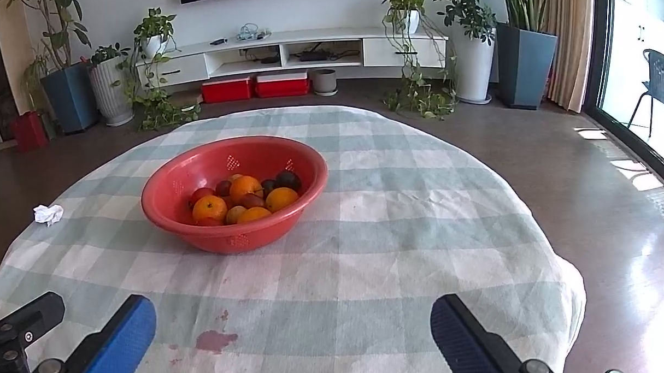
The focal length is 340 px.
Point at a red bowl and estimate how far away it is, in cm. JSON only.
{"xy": [258, 156], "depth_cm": 42.3}
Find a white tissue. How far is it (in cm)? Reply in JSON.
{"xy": [46, 215], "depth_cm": 39.2}
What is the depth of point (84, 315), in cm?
27.0
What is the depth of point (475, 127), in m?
1.639
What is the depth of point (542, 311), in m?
0.217
